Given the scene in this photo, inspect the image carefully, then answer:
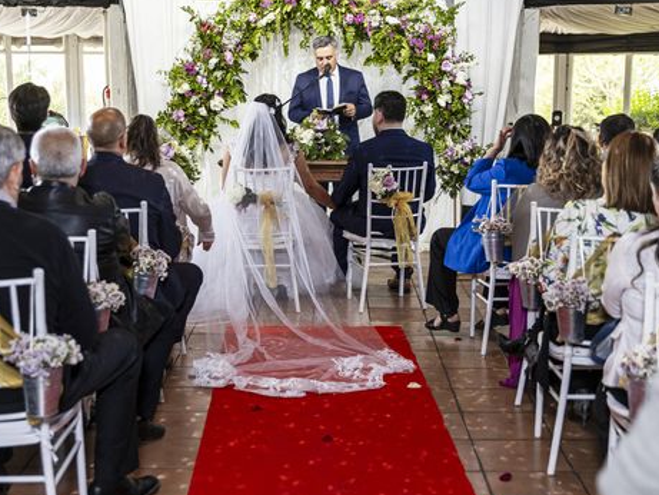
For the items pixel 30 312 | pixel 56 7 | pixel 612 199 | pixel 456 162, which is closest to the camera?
pixel 30 312

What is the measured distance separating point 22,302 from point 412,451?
168 centimetres

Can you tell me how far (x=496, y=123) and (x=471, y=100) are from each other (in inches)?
15.2

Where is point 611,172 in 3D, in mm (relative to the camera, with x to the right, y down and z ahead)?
(1013, -270, 3351)

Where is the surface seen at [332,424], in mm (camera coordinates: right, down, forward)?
(12, 752, 3962)

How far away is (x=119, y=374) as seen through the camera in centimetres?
308

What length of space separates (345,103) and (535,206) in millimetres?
3136

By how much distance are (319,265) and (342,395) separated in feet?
6.35

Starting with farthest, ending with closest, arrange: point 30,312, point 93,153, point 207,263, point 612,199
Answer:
1. point 207,263
2. point 93,153
3. point 612,199
4. point 30,312

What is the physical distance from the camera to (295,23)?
7.47 metres

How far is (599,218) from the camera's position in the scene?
351 centimetres

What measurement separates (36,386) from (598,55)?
1140 cm

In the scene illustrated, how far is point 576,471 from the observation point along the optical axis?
3.53 meters

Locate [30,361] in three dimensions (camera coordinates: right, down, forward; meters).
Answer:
(-0.81, 0.31, 2.51)

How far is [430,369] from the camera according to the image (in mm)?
4735

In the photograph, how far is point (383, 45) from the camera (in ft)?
24.2

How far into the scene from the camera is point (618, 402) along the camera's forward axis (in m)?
2.89

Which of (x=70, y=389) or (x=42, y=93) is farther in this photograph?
(x=42, y=93)

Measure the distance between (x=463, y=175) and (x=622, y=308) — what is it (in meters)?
4.34

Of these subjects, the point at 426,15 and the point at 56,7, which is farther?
the point at 56,7

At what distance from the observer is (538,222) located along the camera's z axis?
4.05m

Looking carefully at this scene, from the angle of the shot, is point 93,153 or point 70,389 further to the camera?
point 93,153

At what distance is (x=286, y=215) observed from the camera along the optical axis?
5805 millimetres
